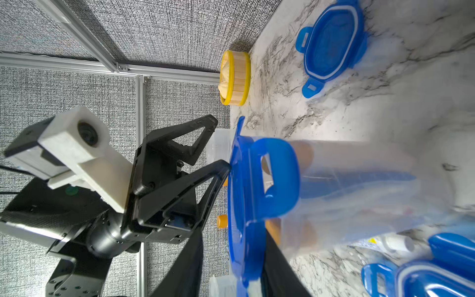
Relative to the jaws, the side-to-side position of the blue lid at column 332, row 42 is 0.127 meters right.
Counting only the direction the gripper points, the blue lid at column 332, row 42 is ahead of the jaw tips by 0.182 meters.
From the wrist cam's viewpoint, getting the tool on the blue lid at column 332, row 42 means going up.
